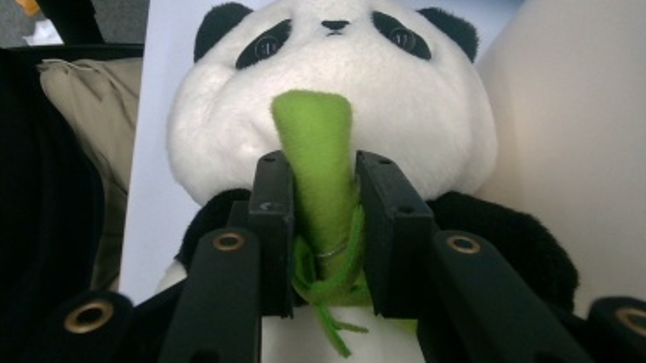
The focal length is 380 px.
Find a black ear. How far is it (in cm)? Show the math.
Location: (454, 27)
Edges: (432, 7), (478, 48)
Apparent size = sqrt((478 - 432)^2 + (48 - 7)^2) = 62 px
True size: about 2.9 cm
Depth = focal length * true size / apparent size = 380 * 2.9 / 62 = 17.8 cm
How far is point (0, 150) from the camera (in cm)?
26.7
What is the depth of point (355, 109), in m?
0.106
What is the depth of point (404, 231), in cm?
7.2
